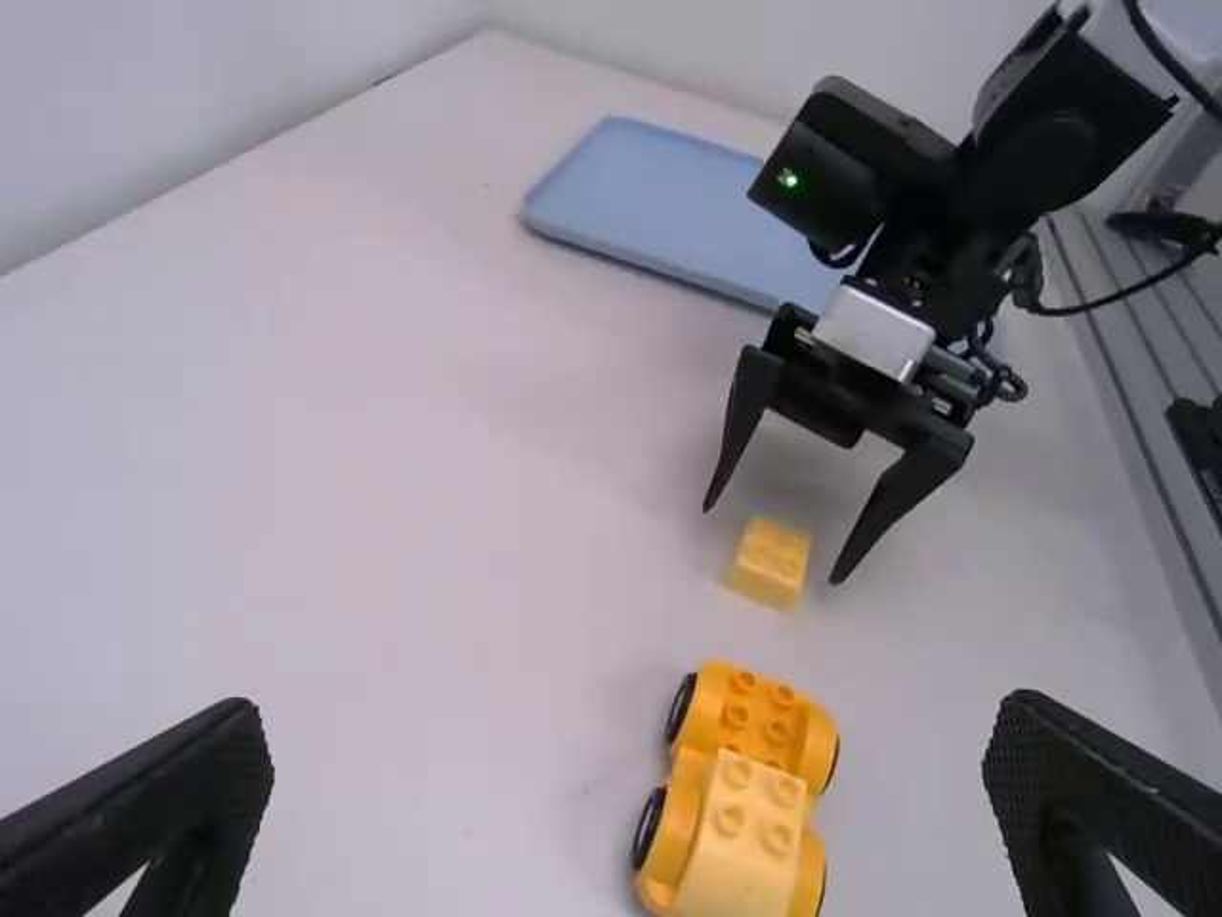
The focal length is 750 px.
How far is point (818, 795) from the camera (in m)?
0.272
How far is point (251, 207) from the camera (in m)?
0.497
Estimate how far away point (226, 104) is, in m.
0.542
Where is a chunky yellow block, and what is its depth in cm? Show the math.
Position in the image: (766, 572)
Endpoints: (756, 600), (785, 528)
Apparent span = sqrt((785 - 756)^2 + (600 - 528)^2) = 78 px
Real span ≈ 3.8 cm
Distance = focal length * real span / apparent span = 750 * 3.8 / 78 = 36.5 cm
